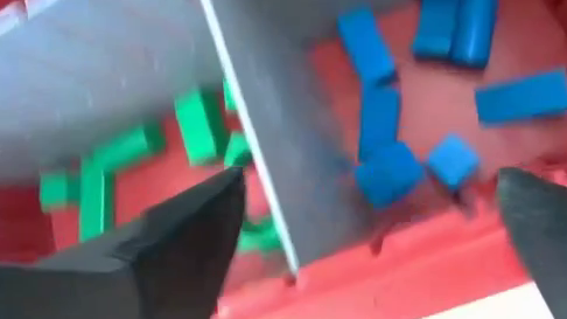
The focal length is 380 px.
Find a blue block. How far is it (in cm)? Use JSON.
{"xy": [531, 97], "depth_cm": 28.3}
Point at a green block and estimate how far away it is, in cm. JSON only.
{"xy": [138, 144], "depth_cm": 36.1}
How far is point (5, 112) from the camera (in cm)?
27.0
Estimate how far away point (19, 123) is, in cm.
28.8
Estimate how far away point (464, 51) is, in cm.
29.4
